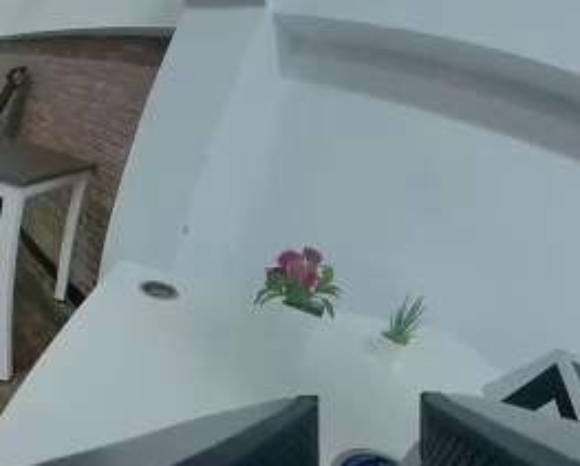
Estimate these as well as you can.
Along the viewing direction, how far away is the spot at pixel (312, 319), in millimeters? 506
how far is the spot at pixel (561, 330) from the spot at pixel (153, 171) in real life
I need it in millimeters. 1350
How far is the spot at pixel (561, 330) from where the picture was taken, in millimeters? 662
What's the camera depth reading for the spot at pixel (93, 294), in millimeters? 488
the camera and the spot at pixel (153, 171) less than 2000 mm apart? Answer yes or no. yes
